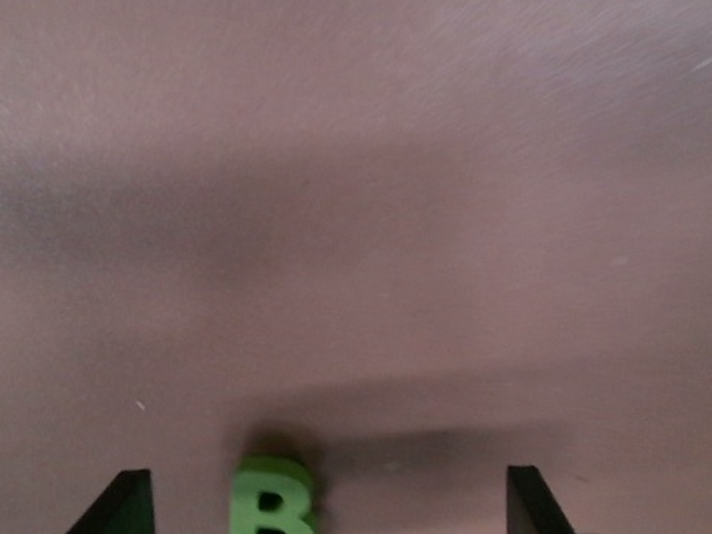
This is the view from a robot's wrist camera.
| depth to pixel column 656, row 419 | 16.8 centimeters |
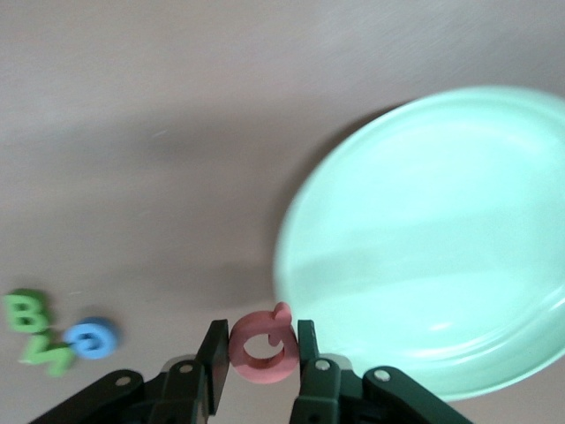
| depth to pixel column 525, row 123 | 18.1 centimeters |
